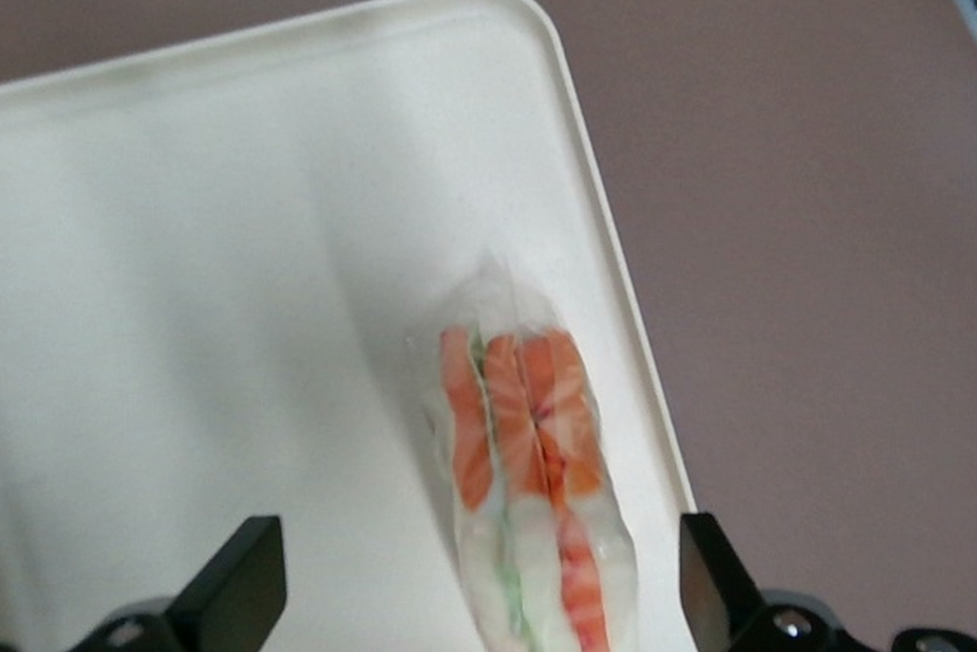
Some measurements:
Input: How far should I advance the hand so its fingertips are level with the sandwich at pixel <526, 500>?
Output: 5.2 cm
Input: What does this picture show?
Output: A clear-wrapped food item with orange and white parts lies on a white tray, with black gripper fingers at the bottom of the view.
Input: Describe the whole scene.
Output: A white tray with a raised rim and rounded corner rests on a plain brownish surface. Near its right edge is a food item in clear plastic wrap, showing orange, white and green parts. Two black gripper fingers reach in from the bottom left and bottom right.
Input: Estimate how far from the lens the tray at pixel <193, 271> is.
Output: 26.1 cm
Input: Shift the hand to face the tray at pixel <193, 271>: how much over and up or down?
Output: left: 12.2 cm / up: 4.6 cm
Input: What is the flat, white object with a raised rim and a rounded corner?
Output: It is a tray.
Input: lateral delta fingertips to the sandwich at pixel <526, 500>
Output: right: 0.8 cm
